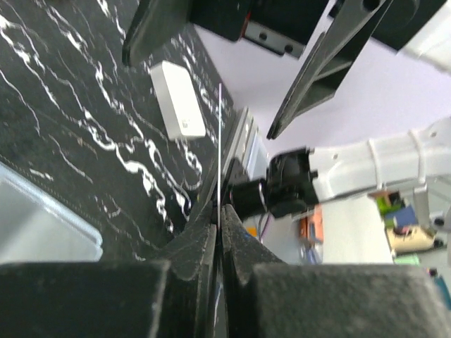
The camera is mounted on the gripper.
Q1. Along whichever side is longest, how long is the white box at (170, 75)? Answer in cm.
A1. 11.1

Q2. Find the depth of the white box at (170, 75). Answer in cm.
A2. 41.6

